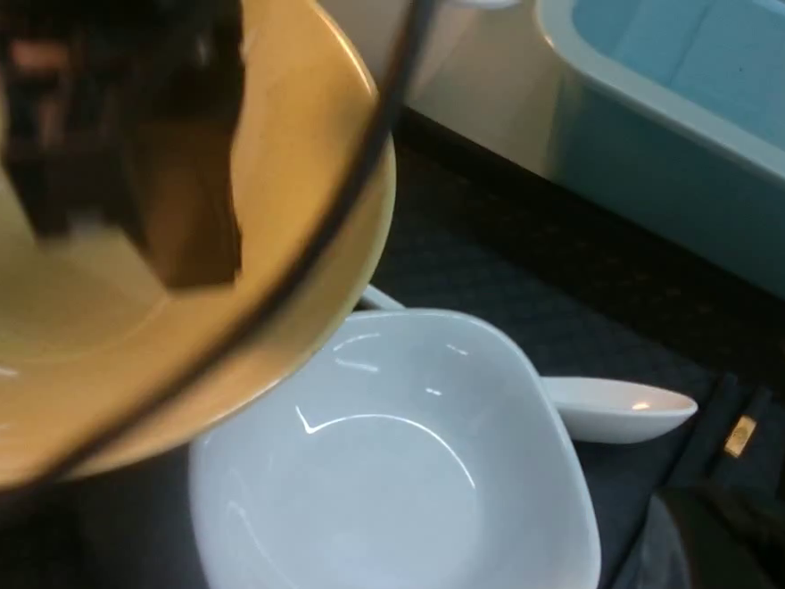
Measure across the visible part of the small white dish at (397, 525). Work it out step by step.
Physical span ≈ 13.3 cm
Edges: (189, 476), (582, 476)
Apparent span = 582 − 189 = 393 px
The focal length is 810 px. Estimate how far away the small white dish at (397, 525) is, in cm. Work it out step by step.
Distance = focal length × physical span / apparent span = 810 × 13.3 / 393 = 27.4 cm
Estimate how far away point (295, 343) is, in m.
0.221
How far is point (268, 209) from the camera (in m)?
0.288
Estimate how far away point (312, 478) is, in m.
0.288
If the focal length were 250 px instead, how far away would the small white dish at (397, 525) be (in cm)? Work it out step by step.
Distance = focal length × physical span / apparent span = 250 × 13.3 / 393 = 8.5 cm
